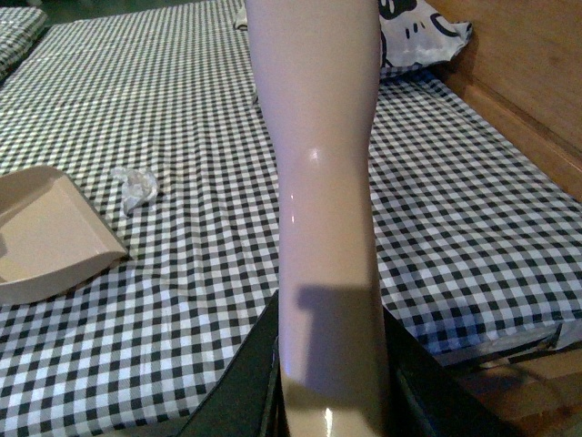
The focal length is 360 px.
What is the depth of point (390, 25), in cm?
67.4
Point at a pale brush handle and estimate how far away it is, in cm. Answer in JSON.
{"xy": [318, 182], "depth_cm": 8.4}
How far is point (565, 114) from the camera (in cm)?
49.8
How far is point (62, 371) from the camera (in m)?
0.366
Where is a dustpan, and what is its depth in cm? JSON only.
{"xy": [46, 237], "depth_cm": 49.6}
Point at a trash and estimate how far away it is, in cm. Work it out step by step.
Position in the image: (135, 188)
Edges: (121, 191), (156, 178)
Size in the image = √((156 - 121)² + (191 - 178)²) = 37 px
True size ≈ 5.4 cm
Distance = focal length × true size / size in the image = 360 × 5.4 / 37 = 52.5 cm
